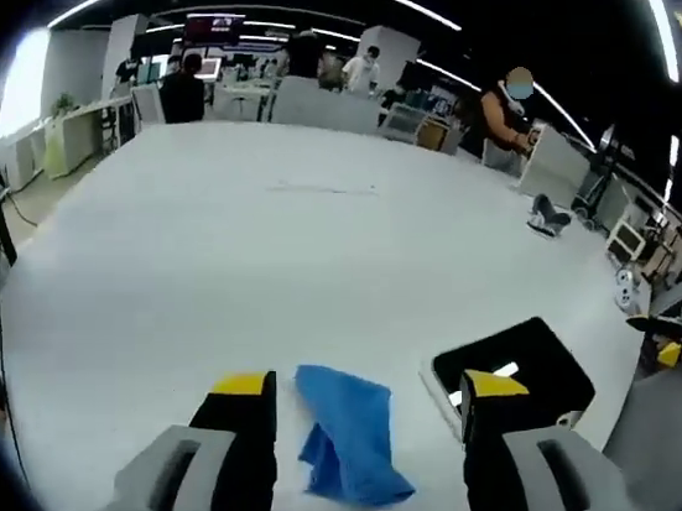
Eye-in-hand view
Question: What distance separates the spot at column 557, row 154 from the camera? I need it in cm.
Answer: 91.3

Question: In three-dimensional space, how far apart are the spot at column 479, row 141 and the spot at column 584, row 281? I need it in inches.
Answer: 50.2

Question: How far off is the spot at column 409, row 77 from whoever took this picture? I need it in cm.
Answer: 364.2

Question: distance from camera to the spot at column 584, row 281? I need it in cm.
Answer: 44.8

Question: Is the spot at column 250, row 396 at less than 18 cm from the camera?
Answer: Yes.

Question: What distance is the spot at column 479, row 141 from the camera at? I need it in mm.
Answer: 1402

